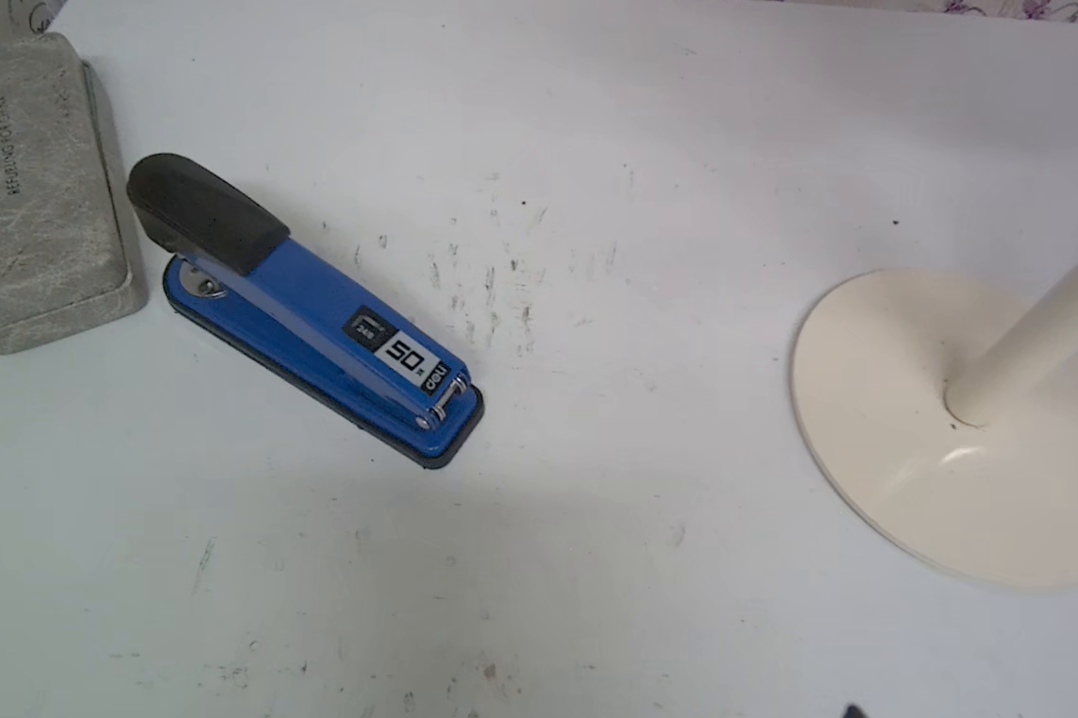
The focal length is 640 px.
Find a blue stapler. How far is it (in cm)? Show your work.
Location: (250, 286)
Edge pixels: (128, 194), (467, 434)
Size in pixels = √((467 - 128)² + (434 - 194)²) = 415 px
True size ≈ 14.7 cm
Distance = focal length × true size / size in pixels = 640 × 14.7 / 415 = 22.7 cm
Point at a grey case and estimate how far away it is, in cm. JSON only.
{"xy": [37, 275], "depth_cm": 24.6}
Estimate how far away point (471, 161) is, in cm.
32.8
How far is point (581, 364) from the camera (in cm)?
27.0
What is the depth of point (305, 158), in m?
0.327
